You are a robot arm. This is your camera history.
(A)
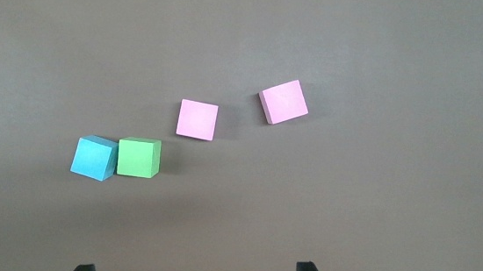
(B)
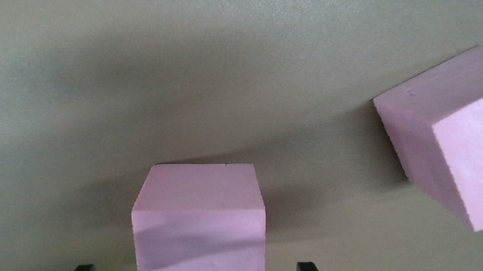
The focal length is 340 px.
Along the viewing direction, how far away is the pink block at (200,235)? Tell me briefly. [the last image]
Around 16 cm.
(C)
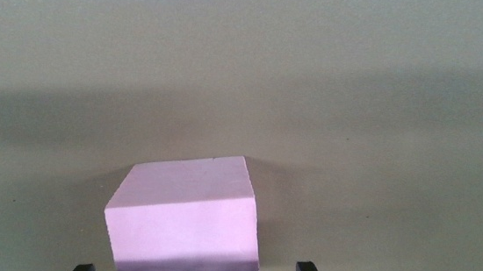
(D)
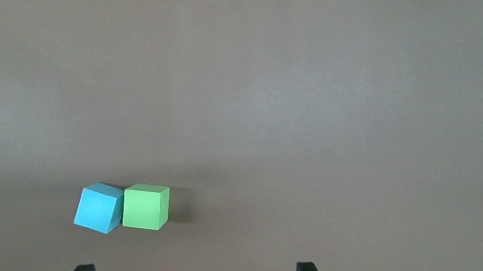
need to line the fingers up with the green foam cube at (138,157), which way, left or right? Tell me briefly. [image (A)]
The green foam cube at (138,157)? left.
